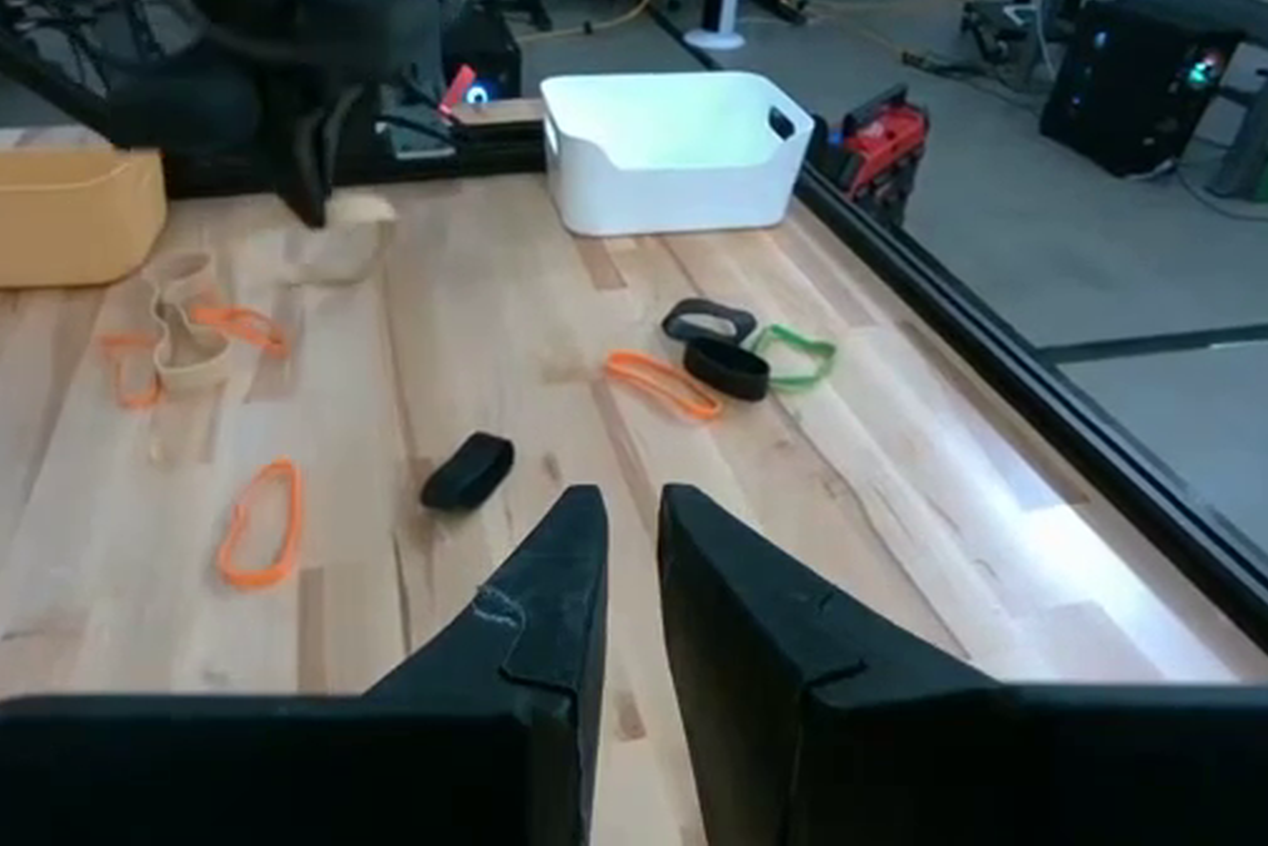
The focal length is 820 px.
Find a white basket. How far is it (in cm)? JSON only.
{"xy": [719, 169], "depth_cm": 60.2}
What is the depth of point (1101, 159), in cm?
294.9
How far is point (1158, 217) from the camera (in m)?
2.61
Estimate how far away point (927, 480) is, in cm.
42.6
